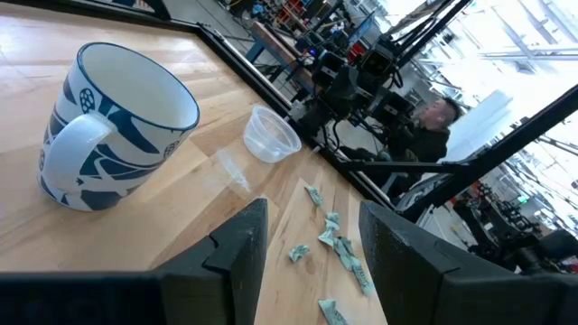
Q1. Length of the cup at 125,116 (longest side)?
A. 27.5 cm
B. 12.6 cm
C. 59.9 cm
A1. B

